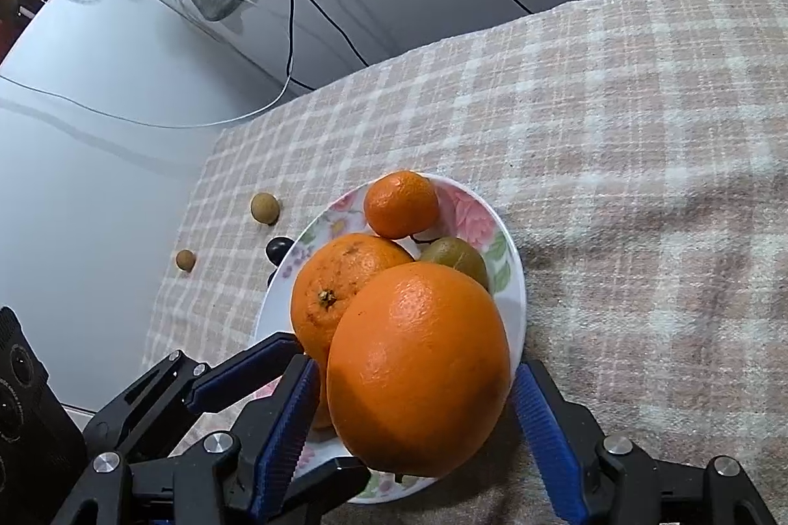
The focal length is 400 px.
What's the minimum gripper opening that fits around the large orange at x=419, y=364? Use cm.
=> 5
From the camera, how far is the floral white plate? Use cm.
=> 20
